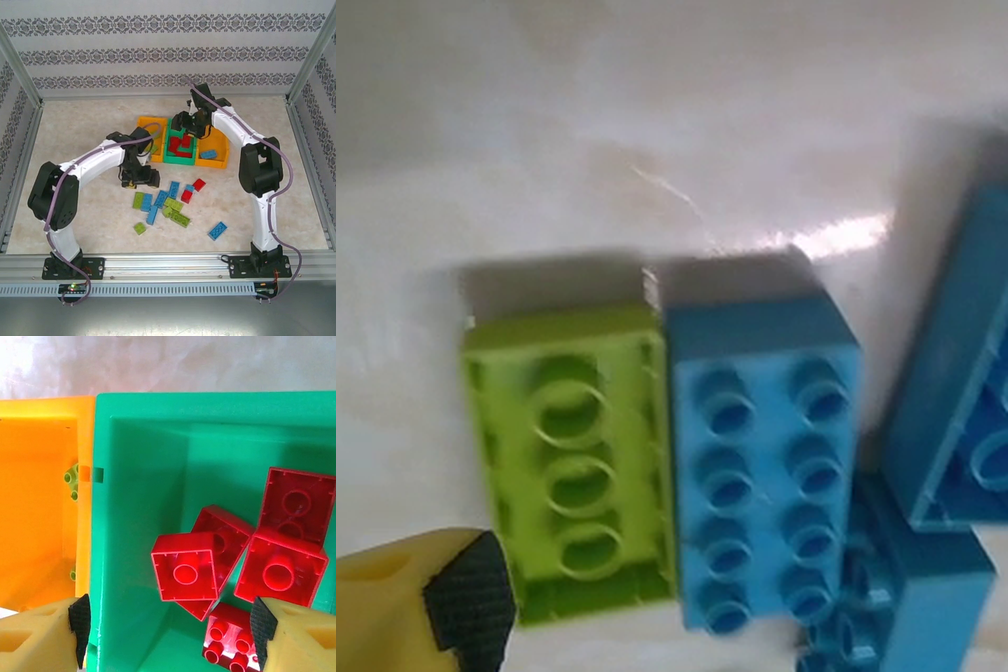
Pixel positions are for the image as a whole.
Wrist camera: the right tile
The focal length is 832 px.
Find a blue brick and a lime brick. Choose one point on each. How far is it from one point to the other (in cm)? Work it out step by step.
Blue brick: at (757, 466), depth: about 14.6 cm
Lime brick: at (568, 455), depth: about 14.4 cm
Gap in the image plane: about 3.3 cm
Depth gap = 14.6 - 14.4 = 0.2 cm
Distance = sqrt(gap in the image plane^2 + depth gap^2) = sqrt(3.3^2 + 0.2^2) = 3.3 cm
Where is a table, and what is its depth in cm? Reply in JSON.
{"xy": [454, 13], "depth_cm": 11.7}
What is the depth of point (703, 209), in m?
0.141
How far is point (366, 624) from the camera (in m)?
0.068
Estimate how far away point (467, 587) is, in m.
0.084
